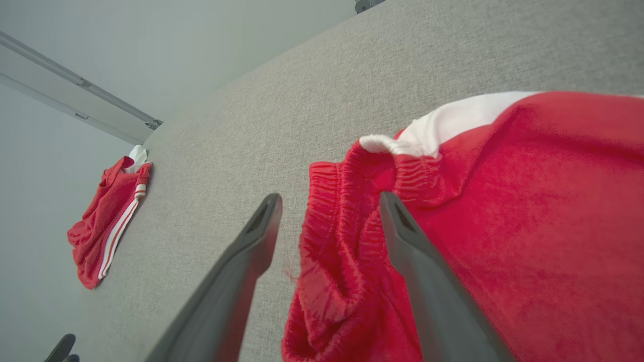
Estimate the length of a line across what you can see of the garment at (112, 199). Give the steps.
True size ≈ 20.4 cm
Endpoints: (77, 273), (132, 159)
Size in pixels = √((132 − 77)² + (273 − 159)²) = 127 px
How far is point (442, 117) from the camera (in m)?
0.140
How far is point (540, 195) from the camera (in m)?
0.111
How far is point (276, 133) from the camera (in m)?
0.253
